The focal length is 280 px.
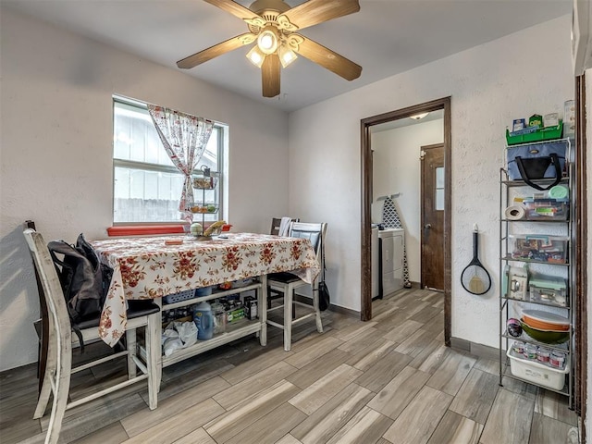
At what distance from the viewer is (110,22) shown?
208 centimetres

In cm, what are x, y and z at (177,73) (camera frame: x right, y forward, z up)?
(-116, 277, 144)

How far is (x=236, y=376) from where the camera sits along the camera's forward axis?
6.67 feet

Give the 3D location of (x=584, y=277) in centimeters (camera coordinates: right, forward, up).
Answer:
(150, 148, -29)

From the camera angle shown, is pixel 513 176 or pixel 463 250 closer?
pixel 513 176

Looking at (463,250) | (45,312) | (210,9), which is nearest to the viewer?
(45,312)

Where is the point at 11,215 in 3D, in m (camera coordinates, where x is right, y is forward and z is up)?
(-1.98, 1.98, 0.05)

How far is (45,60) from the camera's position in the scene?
210 cm

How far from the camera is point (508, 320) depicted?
2.05 metres

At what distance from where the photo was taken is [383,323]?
300cm

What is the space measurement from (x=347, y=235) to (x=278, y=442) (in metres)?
2.15

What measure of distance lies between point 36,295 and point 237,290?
4.82 ft

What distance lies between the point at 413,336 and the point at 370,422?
1287 millimetres

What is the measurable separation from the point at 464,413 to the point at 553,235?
134 centimetres

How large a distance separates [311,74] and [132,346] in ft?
9.03

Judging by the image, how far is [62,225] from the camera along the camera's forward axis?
86.0 inches

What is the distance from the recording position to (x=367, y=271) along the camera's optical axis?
3.10 meters

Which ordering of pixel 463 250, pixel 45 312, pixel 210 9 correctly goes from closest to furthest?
pixel 45 312, pixel 210 9, pixel 463 250

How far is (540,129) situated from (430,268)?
2666 millimetres

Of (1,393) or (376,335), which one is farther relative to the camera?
(376,335)

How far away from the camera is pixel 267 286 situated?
108 inches

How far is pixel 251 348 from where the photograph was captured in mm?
2443
